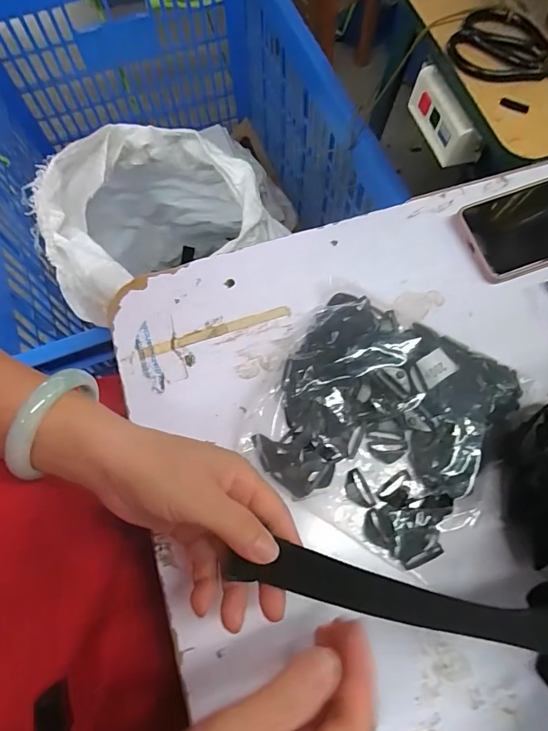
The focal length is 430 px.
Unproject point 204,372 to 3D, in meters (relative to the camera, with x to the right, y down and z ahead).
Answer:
(-0.058, 0.006, 0.362)

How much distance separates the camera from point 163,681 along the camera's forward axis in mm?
336

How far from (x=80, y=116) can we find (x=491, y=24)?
91.8 centimetres

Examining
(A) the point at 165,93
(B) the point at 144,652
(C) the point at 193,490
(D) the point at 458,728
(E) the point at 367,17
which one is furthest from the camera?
(E) the point at 367,17

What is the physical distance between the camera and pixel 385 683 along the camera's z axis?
0.936ft

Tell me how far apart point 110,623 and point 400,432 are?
28.2cm

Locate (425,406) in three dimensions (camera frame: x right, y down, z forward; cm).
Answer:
(11.8, 3.2, 33.7)

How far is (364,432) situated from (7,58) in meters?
1.063

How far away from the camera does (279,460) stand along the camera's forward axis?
33.1 cm

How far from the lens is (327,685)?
205 mm

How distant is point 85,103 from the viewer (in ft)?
3.332

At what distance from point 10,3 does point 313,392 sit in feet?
3.210

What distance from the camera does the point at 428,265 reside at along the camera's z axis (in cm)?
39.3

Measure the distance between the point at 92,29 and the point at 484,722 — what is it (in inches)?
48.56

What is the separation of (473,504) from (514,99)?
0.421m

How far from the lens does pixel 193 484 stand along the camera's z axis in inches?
9.36

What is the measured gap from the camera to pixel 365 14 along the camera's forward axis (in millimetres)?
1324

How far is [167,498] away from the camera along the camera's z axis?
232 millimetres

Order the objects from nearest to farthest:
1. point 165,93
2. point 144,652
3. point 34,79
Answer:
1. point 144,652
2. point 34,79
3. point 165,93

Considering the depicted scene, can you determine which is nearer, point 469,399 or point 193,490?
point 193,490

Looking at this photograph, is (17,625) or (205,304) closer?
(17,625)

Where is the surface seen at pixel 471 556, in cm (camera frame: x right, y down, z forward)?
(13.9, 13.5, 30.4)

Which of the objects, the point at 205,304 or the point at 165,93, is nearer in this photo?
the point at 205,304
